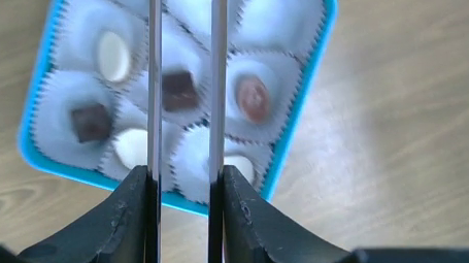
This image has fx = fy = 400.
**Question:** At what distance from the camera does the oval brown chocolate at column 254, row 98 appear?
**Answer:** Estimated at 31 cm.

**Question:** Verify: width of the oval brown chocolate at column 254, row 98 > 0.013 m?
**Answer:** Yes

